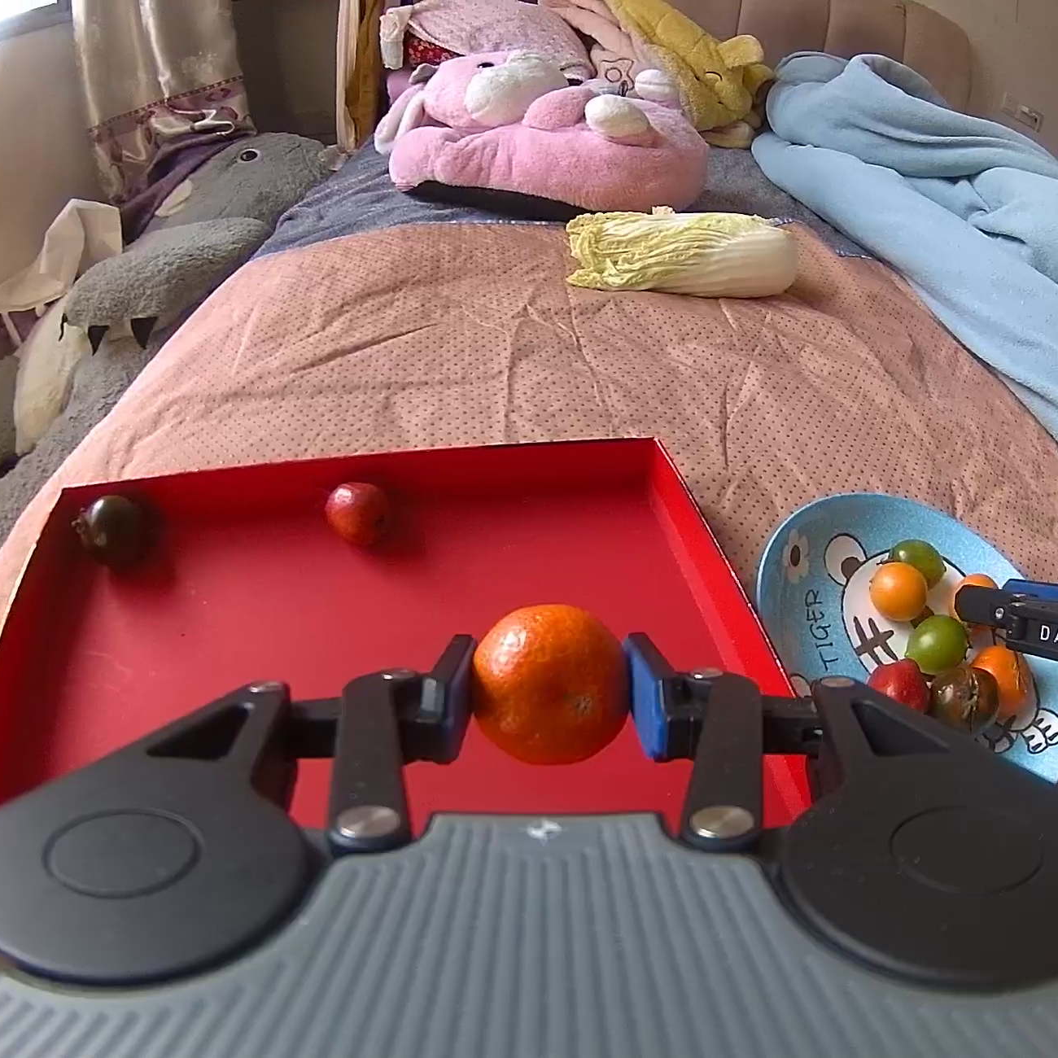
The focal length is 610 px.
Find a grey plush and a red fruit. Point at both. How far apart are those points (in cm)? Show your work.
Grey plush: at (155, 269), depth ≈ 67.8 cm
Red fruit: at (358, 512), depth ≈ 27.5 cm
Difference across the image ≈ 56.9 cm
Depth difference = 67.8 − 27.5 = 40.3 cm
Total distance = √(difference across the image² + depth difference²) = √(56.9² + 40.3²) = 69.7 cm
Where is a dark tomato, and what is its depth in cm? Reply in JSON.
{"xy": [114, 527], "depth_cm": 24.2}
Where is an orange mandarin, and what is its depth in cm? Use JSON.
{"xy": [548, 679], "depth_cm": 12.5}
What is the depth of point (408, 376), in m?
0.396
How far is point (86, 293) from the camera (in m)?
0.643
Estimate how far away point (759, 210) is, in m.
0.728
